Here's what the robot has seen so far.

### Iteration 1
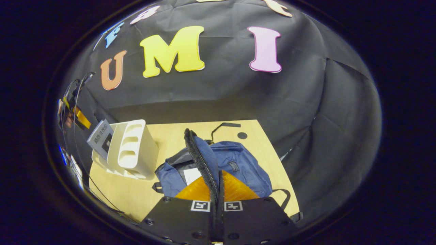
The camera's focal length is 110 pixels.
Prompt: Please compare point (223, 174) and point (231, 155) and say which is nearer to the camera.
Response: point (223, 174)

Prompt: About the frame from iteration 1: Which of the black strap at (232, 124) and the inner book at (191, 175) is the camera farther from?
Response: black strap


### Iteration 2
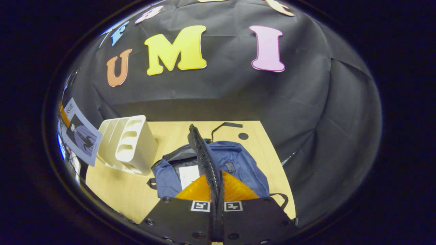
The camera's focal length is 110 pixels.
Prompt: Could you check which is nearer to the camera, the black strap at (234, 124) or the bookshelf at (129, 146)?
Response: bookshelf


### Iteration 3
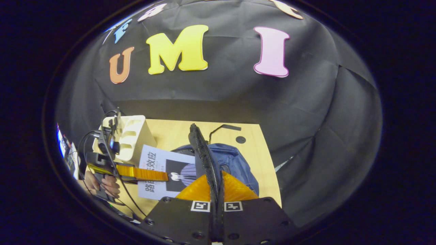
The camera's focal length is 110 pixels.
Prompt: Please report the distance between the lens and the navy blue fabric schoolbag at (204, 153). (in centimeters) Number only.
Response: 13.5

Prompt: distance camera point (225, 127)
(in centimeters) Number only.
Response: 66.9

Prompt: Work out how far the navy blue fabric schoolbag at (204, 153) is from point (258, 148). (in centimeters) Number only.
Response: 47.5

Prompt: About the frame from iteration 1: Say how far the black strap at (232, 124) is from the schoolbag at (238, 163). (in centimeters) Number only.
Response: 32.5

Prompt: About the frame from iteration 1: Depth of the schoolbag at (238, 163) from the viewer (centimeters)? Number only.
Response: 41.9

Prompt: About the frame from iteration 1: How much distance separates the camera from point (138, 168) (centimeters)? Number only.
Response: 30.6

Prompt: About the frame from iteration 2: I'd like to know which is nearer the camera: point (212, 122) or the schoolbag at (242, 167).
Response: schoolbag at (242, 167)

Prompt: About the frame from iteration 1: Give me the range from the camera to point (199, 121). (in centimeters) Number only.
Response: 70.6

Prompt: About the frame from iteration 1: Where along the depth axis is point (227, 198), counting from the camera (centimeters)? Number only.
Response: 8.1

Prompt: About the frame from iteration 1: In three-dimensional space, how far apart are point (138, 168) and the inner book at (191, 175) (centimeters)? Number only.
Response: 20.0

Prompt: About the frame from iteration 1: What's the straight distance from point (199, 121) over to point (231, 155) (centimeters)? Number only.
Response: 36.0

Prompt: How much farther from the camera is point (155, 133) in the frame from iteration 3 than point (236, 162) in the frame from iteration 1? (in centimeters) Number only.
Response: 20.6

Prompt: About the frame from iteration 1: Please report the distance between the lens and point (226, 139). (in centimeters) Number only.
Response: 59.0

